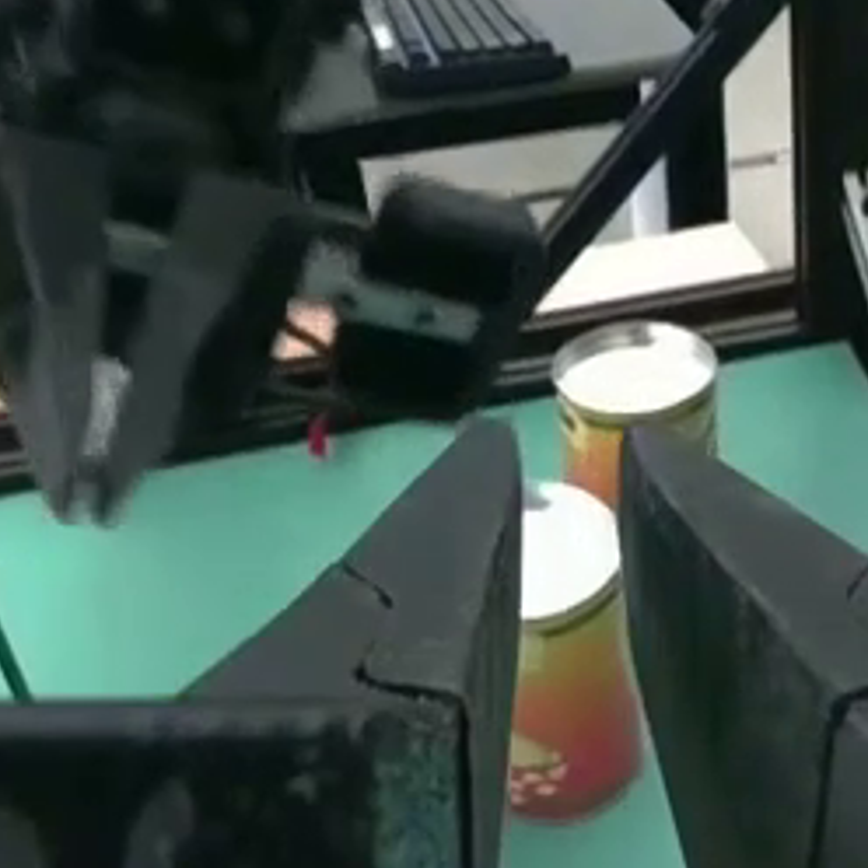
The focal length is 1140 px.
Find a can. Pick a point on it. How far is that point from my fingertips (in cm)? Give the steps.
Where the fingertips would meet: at (570, 468), depth ≈ 11.0 cm
Can: at (575, 719), depth ≈ 37.9 cm
Forward = object depth - fingertip depth = 37.9 - 11.0 = 26.9 cm
Right of the fingertips ≈ 2.7 cm
Down from the fingertips ≈ 13.2 cm
Total distance = sqrt(forward^2 + right^2 + down^2) = sqrt(26.9^2 + 2.7^2 + 13.2^2) = 30.1 cm
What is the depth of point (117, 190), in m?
0.248
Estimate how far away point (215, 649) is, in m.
0.495
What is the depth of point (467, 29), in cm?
100.4
